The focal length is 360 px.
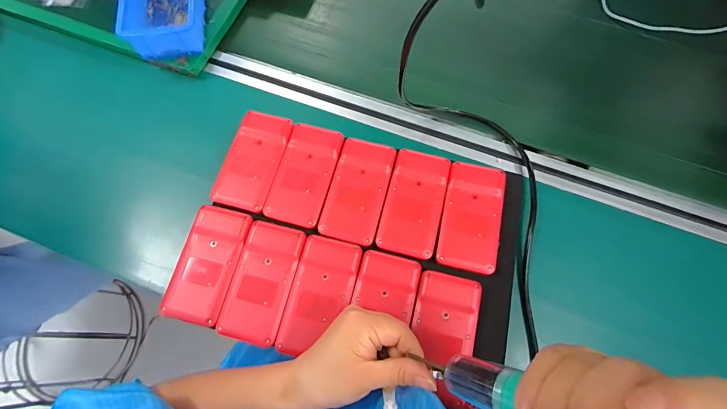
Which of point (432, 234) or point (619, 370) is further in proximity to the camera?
point (432, 234)

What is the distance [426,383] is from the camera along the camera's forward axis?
26.2 cm

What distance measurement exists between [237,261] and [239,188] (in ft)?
0.27

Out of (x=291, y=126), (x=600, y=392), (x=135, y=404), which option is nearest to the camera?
(x=600, y=392)

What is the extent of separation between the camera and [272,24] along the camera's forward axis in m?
0.55

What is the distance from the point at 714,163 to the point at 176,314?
0.73 meters

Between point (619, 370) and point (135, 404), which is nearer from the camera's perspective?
point (619, 370)

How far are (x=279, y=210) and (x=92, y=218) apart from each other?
0.49 m

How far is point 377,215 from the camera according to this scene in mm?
387

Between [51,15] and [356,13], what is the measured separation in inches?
18.44

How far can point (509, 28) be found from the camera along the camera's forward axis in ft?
2.07

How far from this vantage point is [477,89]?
66.3 centimetres

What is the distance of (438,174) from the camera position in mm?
401

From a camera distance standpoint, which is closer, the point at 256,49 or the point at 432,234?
the point at 432,234

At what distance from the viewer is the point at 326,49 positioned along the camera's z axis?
558 millimetres

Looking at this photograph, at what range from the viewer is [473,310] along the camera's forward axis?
0.35 m

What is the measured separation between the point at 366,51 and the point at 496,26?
0.843 feet

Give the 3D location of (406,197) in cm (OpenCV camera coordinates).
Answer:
(4.7, -0.7, 39.4)

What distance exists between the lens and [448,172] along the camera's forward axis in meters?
0.40

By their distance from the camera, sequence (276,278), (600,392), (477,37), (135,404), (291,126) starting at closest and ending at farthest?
(600,392) < (135,404) < (276,278) < (291,126) < (477,37)

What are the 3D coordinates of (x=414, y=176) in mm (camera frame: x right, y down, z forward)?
(58, -32, 400)

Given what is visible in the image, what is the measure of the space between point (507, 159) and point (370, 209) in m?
0.21

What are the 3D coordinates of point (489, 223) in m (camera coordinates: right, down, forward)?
(0.136, 0.020, 0.383)
